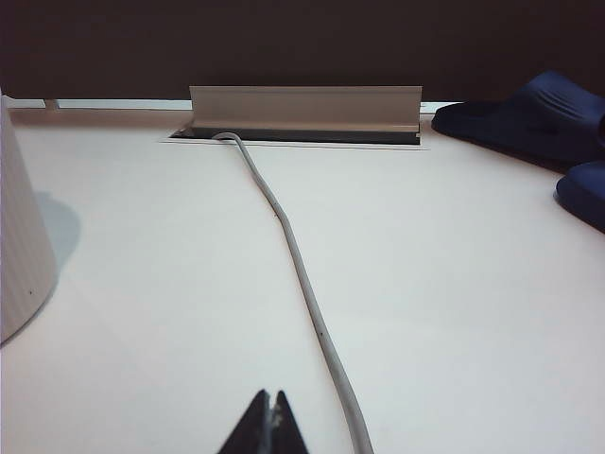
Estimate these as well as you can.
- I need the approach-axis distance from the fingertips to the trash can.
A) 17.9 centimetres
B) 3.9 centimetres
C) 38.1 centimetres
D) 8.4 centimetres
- A
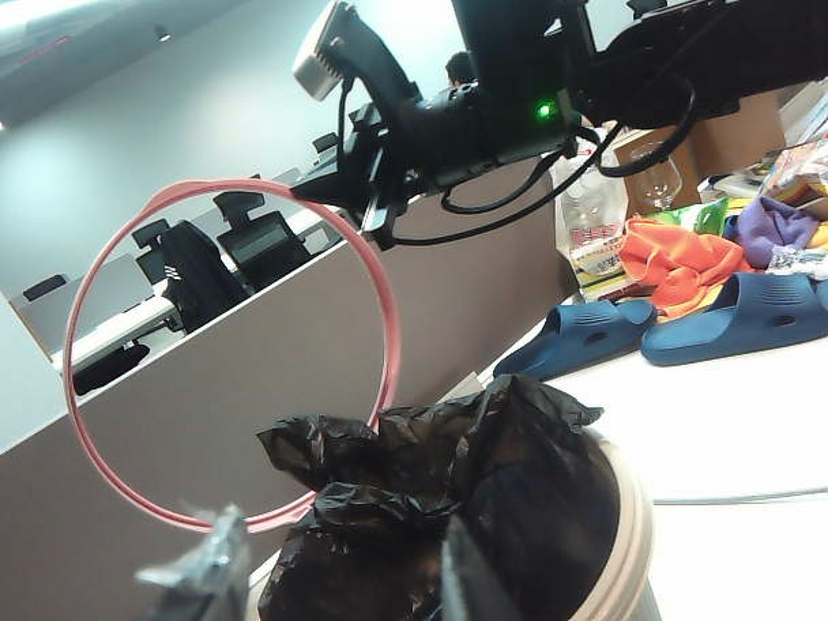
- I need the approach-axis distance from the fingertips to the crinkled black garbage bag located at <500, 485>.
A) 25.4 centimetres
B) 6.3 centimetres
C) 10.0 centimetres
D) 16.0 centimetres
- D
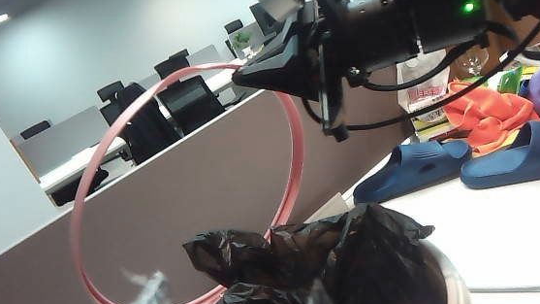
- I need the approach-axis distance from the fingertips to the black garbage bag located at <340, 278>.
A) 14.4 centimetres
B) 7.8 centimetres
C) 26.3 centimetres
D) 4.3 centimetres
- A
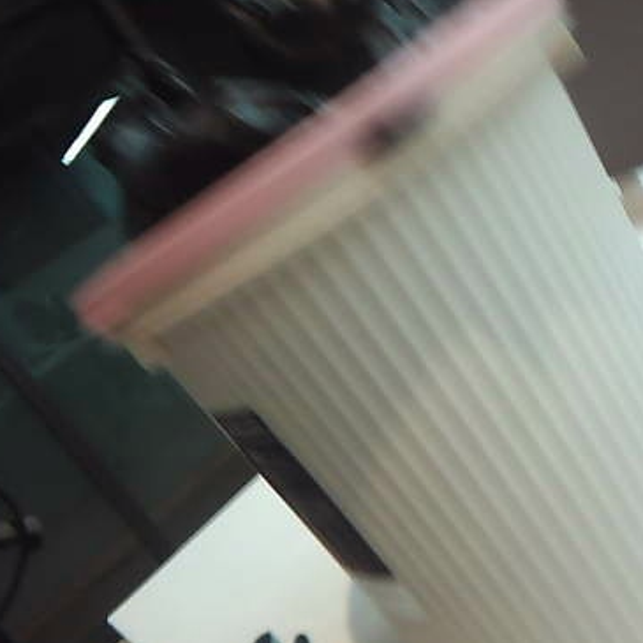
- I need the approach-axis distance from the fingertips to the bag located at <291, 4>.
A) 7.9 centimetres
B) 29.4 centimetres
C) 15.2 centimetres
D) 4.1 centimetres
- B
